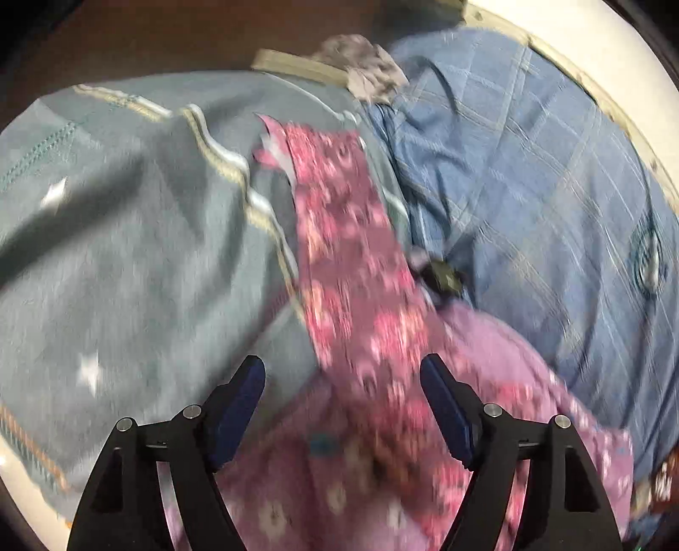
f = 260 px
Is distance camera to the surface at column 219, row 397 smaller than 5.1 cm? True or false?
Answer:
False.
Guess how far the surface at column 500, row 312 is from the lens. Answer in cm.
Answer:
It's 21.3 cm away.
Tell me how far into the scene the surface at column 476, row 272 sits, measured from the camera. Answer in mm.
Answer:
About 223 mm from the camera.
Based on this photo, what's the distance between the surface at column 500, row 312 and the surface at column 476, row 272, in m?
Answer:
Roughly 0.044 m.
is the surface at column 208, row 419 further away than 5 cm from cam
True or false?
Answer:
True.
